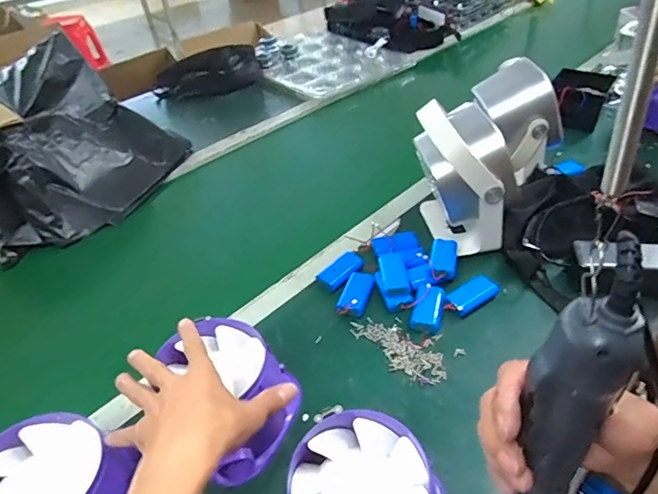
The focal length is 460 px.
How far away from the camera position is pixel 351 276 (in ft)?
2.10

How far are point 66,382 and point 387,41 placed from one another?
117.0 cm

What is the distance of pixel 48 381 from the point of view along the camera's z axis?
1020mm

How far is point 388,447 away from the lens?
40.3 centimetres

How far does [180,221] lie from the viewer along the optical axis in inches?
46.09

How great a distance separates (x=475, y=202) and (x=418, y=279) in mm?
128

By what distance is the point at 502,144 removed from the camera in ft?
1.84

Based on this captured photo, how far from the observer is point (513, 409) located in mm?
243

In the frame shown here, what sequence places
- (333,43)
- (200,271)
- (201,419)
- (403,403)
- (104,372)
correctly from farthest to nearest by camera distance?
(333,43) > (200,271) > (104,372) > (403,403) > (201,419)

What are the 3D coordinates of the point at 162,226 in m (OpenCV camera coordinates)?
(-0.405, -0.049, 1.149)

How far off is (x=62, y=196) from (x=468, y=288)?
2.191ft

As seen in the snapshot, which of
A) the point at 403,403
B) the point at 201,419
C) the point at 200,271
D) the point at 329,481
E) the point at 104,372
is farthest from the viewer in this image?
the point at 200,271

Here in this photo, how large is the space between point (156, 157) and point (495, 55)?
3.985ft

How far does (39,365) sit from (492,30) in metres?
1.60

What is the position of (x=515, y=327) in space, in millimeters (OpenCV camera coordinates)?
(240, 104, 576)

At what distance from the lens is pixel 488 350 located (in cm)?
55.4

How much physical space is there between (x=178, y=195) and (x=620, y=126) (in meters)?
1.11

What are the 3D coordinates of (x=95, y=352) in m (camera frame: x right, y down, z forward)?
(-0.529, 0.242, 1.082)

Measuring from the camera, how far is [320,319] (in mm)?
608

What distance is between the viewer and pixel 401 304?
0.58 m

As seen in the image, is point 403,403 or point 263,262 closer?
point 403,403

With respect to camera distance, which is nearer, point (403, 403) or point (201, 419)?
point (201, 419)

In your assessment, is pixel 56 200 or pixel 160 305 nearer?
pixel 56 200
